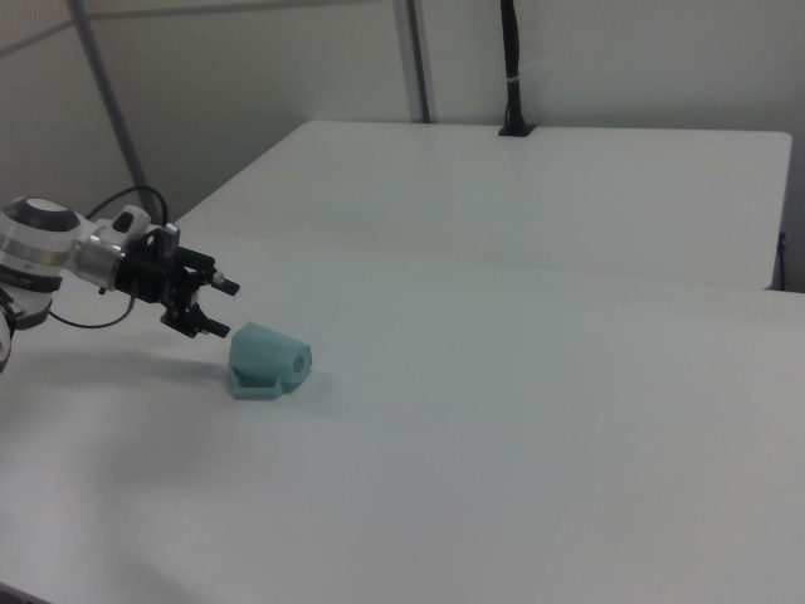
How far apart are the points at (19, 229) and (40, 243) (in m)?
0.031
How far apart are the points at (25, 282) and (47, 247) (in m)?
0.056
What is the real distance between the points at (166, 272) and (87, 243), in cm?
12.0
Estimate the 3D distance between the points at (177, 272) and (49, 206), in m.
0.193
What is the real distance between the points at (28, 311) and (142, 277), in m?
0.158
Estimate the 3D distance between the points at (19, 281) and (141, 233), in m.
0.197
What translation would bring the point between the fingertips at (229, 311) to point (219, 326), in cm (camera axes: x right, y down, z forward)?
-2.2, 2.4, 2.9
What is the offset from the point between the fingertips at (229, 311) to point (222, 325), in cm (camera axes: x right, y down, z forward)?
-1.9, 2.2, 3.3
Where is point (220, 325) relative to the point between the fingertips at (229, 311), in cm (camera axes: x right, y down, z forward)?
-2.1, 2.2, 3.2
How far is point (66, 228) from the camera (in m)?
1.050
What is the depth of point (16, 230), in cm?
101.5
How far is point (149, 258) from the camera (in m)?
1.126
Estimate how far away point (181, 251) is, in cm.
111.2
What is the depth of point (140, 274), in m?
1.115
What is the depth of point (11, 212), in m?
1.025
